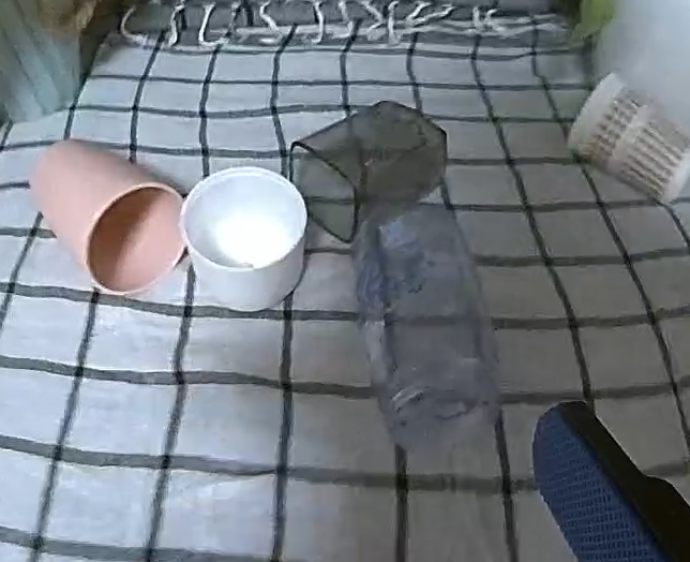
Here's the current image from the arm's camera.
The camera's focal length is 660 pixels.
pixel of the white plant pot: (677, 40)
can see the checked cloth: 1.
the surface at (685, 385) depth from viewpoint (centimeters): 35.8
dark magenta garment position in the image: Dark magenta garment not visible.
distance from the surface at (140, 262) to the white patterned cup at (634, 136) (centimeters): 35.6
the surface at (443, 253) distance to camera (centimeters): 33.1
